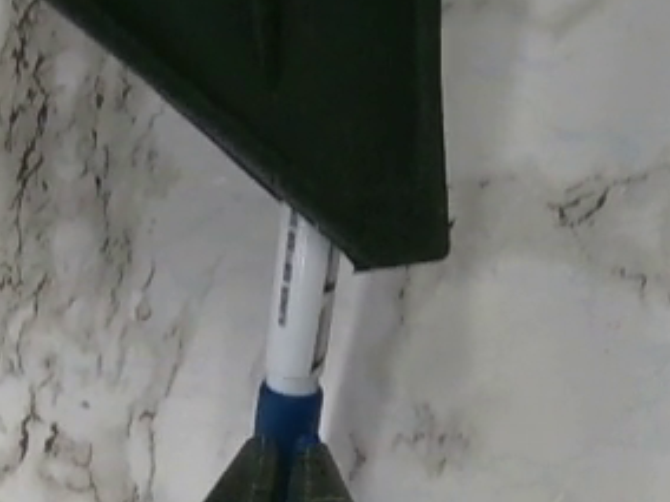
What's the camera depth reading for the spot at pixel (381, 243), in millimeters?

Approximately 140 millimetres.

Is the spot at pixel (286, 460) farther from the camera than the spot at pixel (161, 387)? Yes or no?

No.

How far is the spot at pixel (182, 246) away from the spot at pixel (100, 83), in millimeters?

Approximately 44 millimetres.

